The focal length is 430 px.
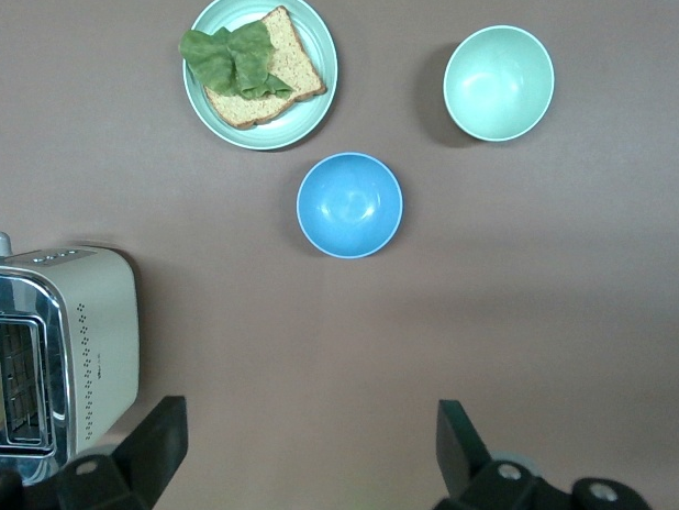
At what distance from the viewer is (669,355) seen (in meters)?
0.629

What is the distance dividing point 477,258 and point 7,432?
620mm

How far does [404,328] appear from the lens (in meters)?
0.625

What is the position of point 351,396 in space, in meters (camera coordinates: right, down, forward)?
(0.017, 0.215, 0.642)

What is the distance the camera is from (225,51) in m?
0.531

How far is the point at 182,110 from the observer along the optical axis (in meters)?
0.579

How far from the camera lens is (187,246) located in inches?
23.98

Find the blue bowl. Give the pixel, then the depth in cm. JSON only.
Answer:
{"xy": [349, 206], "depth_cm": 59.1}

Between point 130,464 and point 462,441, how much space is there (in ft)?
0.302

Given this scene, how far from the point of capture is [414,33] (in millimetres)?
563

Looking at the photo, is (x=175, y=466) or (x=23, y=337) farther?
(x=23, y=337)

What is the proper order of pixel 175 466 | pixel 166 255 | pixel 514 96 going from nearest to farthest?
1. pixel 175 466
2. pixel 514 96
3. pixel 166 255

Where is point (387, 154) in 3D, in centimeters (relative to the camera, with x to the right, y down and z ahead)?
(6.6, -13.8, 58.9)

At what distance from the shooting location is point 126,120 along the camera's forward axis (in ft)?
1.907

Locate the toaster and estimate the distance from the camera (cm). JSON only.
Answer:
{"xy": [62, 345], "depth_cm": 44.9}

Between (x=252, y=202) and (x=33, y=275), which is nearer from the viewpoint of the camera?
(x=33, y=275)

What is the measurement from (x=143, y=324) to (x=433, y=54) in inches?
22.02

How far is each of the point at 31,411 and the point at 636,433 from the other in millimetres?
838

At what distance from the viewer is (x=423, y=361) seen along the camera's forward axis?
633 mm
